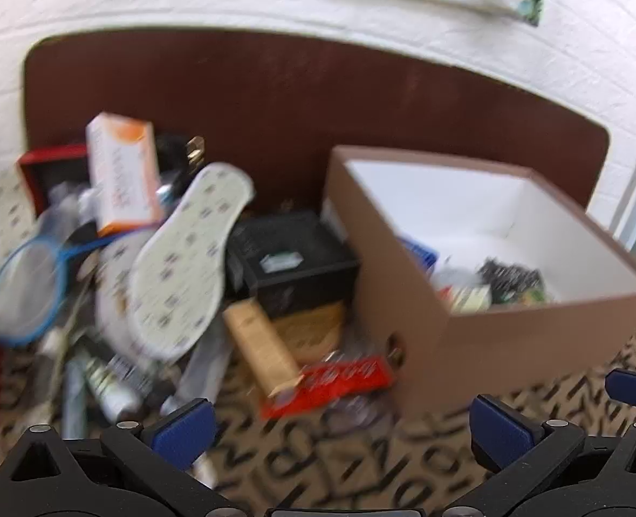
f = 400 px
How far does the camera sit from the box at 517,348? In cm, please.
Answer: Its depth is about 27.1 centimetres.
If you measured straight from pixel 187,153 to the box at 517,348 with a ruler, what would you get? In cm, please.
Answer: Roughly 37.3 centimetres.
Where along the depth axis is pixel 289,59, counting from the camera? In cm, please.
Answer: I'd say 40.3 centimetres.
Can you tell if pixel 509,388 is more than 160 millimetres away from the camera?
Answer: yes
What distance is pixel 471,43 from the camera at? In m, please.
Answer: 0.461 metres from the camera.
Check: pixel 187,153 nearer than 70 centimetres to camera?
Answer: yes
